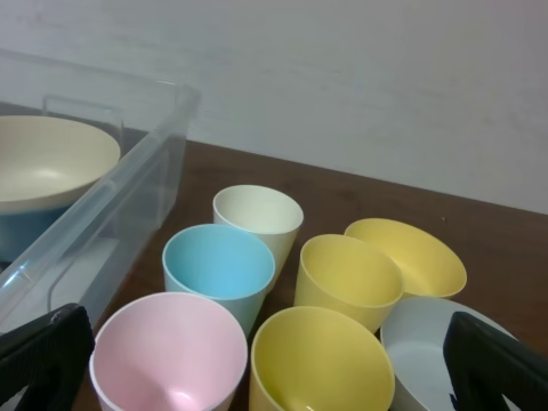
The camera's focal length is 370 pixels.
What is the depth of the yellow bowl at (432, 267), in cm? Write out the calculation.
True size ≈ 10.7 cm
Edges: (375, 218), (450, 296)
Apparent size = sqrt((450 - 375)^2 + (296 - 218)^2) = 108 px
Distance from the camera = focal length * true size / apparent size = 370 * 10.7 / 108 = 36.7 cm
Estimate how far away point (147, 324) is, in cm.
21.7
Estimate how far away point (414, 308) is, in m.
0.305
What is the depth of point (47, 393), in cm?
8.4
